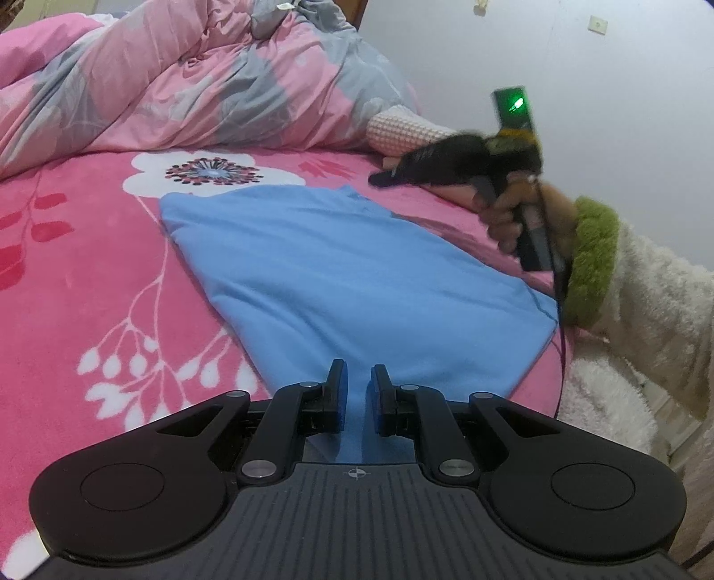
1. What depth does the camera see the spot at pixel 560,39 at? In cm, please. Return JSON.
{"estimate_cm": 90.9}
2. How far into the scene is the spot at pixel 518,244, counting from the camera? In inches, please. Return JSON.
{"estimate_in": 12.0}
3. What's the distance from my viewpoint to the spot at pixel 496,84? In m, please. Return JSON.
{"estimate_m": 1.195}
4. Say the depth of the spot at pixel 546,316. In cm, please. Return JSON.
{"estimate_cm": 26.7}
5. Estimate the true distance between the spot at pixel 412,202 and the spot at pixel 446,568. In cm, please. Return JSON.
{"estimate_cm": 48.6}
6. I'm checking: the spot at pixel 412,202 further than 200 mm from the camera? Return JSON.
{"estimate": true}
